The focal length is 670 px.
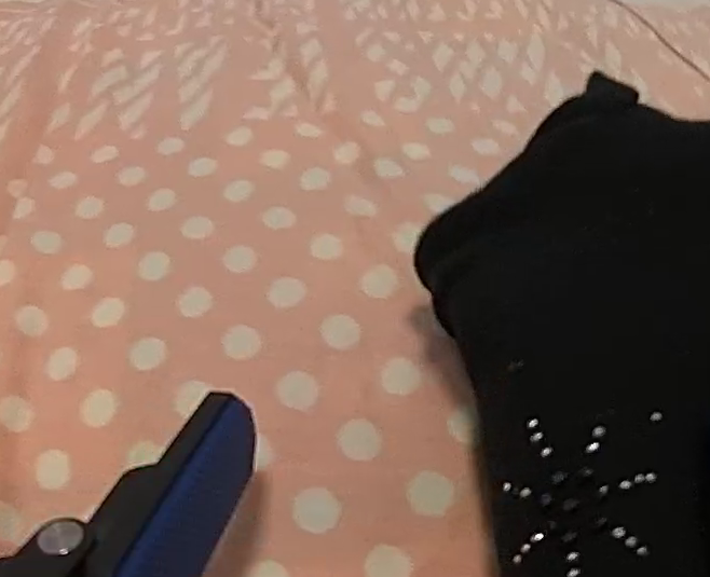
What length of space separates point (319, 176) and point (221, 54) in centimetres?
9.1

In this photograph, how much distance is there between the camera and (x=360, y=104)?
0.224 metres

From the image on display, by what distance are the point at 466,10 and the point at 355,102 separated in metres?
0.104

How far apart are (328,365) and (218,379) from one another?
0.026 metres

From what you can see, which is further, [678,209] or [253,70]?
[253,70]

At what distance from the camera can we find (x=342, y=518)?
0.419 ft

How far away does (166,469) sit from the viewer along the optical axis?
3.72 inches

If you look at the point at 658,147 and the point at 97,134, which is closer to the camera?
the point at 658,147

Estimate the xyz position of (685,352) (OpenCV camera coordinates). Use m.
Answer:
(0.067, 0.014, 0.123)

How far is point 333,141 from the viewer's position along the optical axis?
209 millimetres

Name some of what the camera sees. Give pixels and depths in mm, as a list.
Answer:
- bed (66,243): 176 mm

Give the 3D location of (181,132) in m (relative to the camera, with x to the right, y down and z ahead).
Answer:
(-0.059, -0.051, 0.213)

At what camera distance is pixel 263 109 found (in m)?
0.222

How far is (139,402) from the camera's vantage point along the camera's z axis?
0.143 m

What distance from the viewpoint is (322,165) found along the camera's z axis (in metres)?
0.200

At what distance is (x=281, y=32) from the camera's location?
26.2cm

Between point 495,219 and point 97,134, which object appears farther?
point 97,134

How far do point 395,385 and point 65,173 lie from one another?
0.128 metres
